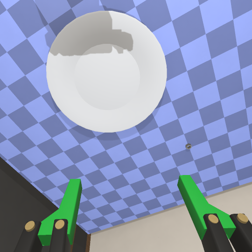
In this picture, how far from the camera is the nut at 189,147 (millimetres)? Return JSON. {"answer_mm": 450}
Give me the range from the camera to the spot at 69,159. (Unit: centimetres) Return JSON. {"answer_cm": 44.3}
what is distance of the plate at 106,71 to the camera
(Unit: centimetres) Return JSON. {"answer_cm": 33.5}
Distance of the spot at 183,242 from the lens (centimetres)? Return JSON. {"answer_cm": 51.7}
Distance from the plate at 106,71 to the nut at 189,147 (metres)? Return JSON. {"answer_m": 0.284}
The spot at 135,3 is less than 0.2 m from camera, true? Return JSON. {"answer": false}
